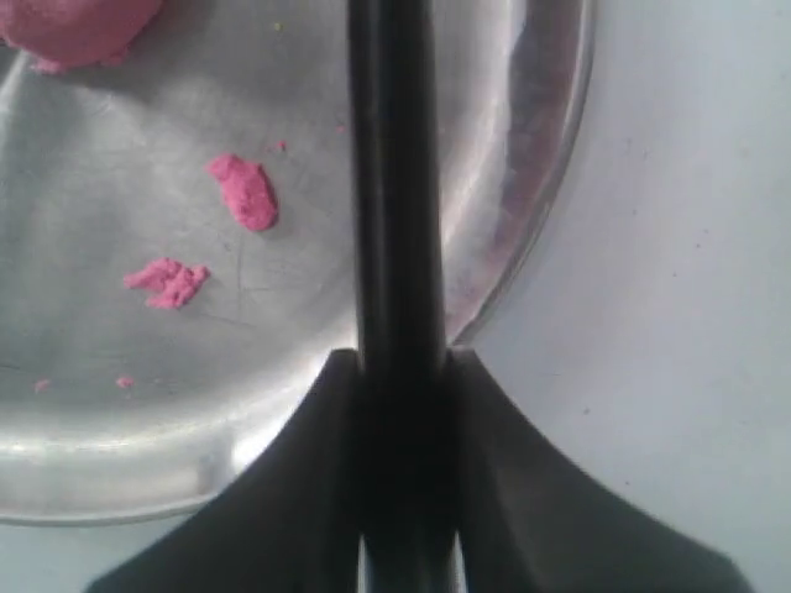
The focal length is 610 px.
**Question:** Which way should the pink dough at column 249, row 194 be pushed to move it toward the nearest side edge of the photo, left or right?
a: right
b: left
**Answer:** b

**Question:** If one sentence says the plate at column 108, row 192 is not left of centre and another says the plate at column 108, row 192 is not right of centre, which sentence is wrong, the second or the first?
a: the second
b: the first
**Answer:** b

